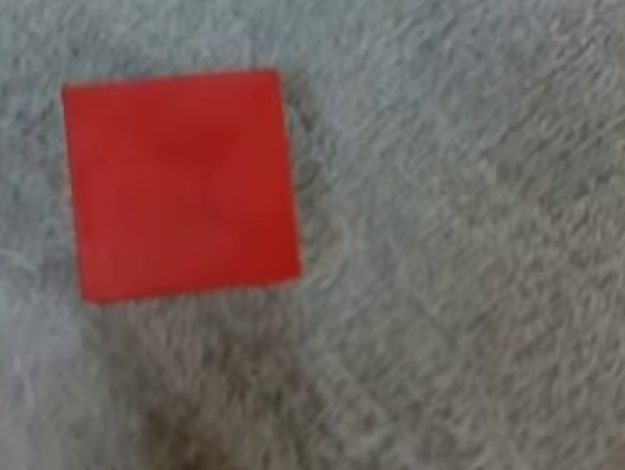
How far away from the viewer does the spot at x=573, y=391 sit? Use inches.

8.9

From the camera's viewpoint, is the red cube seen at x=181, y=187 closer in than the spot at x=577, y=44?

Yes

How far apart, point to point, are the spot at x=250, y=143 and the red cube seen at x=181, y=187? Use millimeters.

14

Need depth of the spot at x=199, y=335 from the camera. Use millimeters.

218

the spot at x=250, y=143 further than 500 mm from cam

No

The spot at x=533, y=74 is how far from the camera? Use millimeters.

227

